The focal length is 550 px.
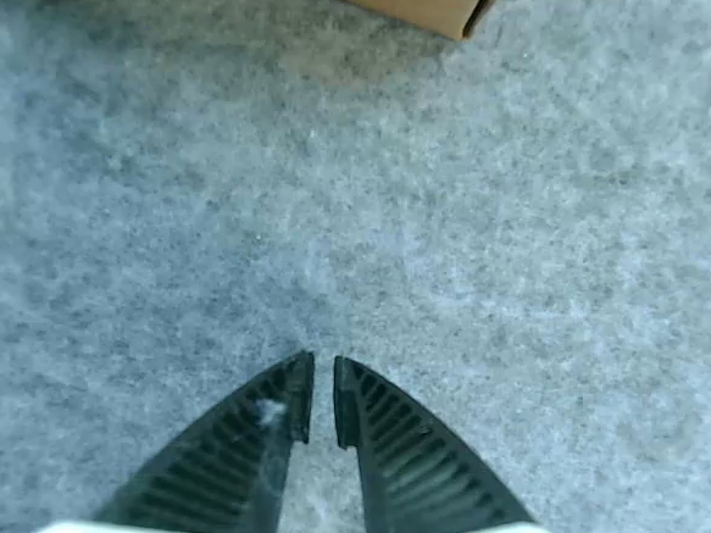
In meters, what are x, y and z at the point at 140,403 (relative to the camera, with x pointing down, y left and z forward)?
(0.031, 0.049, 0.128)

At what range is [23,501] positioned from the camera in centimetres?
12.3

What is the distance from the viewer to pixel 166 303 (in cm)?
13.1

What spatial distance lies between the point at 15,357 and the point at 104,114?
0.198 ft

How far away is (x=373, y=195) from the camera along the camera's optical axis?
0.453ft

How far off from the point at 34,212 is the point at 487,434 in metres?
0.12

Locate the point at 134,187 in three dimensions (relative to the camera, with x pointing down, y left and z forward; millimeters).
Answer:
(-19, 53, 133)

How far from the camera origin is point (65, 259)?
0.13 m

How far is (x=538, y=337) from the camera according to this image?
0.14m

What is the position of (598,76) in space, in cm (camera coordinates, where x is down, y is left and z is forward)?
(-5.1, -6.5, 14.7)

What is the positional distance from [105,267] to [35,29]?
61mm

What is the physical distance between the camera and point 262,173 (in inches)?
5.35

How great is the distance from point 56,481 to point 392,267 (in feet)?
0.30

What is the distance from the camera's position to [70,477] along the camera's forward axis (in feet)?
0.41

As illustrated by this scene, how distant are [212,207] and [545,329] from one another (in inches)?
3.49

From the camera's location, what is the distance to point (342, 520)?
0.424 feet

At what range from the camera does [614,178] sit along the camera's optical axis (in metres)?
0.14

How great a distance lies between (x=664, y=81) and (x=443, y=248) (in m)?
0.08
